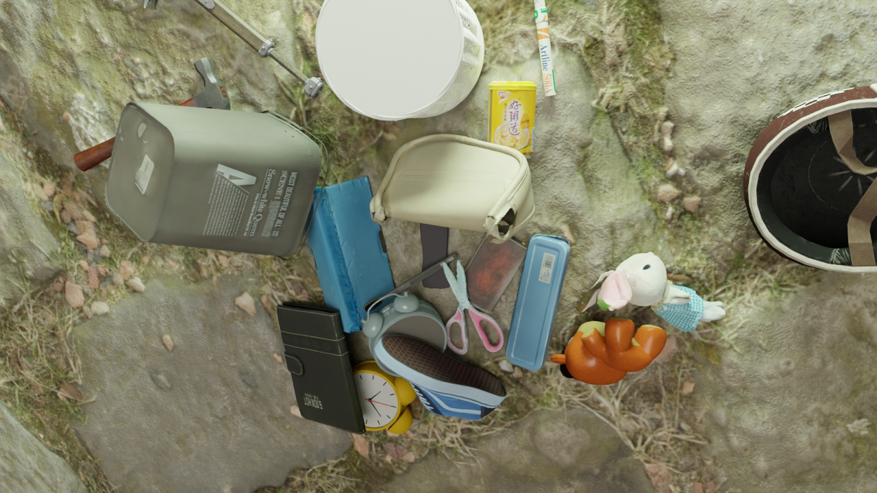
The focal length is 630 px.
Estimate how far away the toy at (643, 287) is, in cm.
90.0
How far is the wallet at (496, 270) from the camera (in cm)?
97.3
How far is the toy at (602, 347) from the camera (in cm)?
91.7
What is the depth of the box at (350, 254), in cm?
100.0
